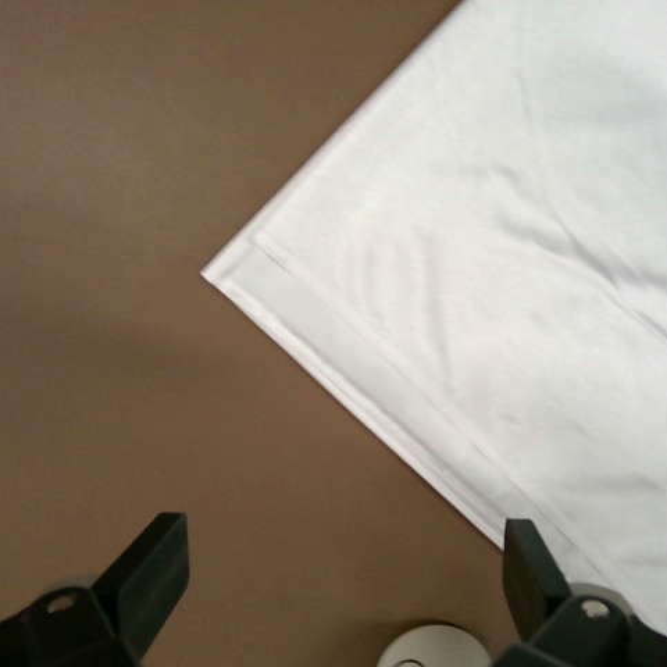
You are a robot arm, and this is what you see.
In the camera picture, the jaws need to travel toward the white cloth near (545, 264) by going up.
With respect to the gripper tips, the lateral displacement of the white cloth is 12.2 cm to the right.
The forward offset of the white cloth from the gripper's fingertips along the tool axis is 21.3 cm.
